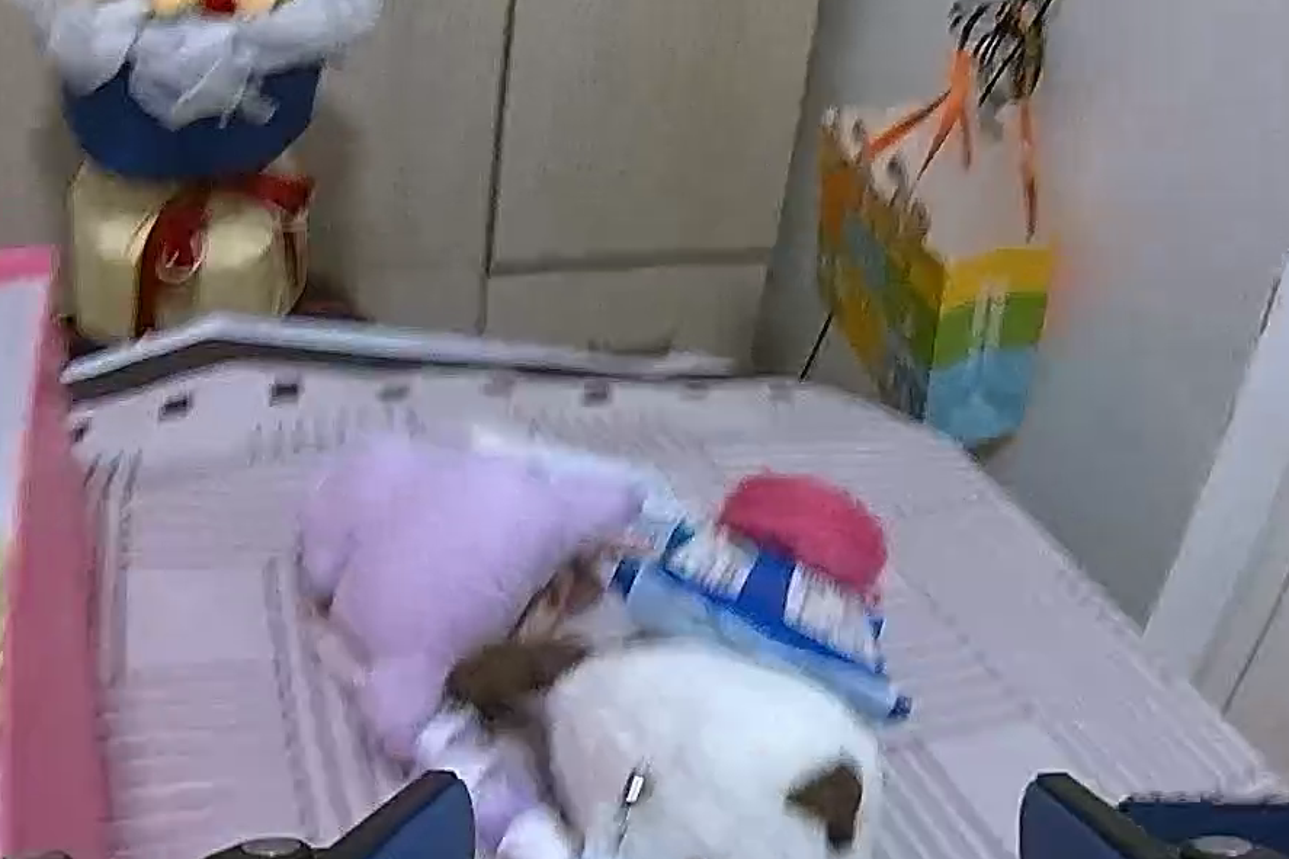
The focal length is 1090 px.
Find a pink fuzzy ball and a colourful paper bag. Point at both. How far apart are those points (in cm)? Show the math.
Pink fuzzy ball: at (813, 528), depth: about 40.0 cm
Colourful paper bag: at (943, 310), depth: about 79.4 cm
Gap across the image: about 21.0 cm
Depth gap = 79.4 - 40.0 = 39.4 cm
Distance = sqrt(gap across the image^2 + depth gap^2) = sqrt(21.0^2 + 39.4^2) = 44.6 cm
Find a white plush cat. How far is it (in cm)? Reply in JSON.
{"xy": [711, 775], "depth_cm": 24.8}
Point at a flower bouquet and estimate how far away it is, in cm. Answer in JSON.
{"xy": [202, 77], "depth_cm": 59.4}
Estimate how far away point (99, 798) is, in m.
0.250
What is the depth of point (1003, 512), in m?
0.519
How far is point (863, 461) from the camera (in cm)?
53.6
